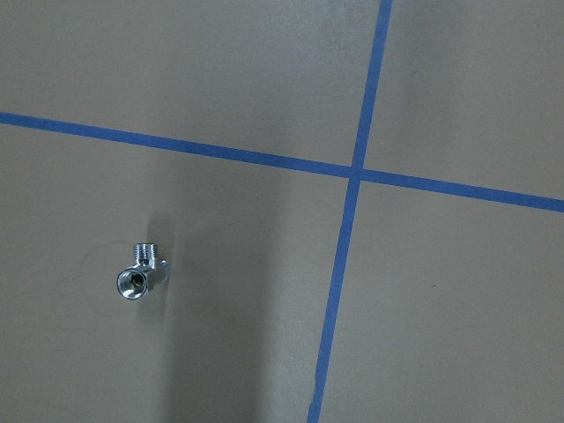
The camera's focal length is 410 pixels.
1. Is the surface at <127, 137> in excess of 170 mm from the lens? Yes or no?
yes
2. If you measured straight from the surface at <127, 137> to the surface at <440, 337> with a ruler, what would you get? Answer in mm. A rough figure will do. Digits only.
325
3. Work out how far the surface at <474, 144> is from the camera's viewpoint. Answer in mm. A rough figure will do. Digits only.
341
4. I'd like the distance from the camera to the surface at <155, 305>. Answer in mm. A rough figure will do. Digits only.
366
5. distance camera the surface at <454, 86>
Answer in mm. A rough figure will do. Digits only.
341
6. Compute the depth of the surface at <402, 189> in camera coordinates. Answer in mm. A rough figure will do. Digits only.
347
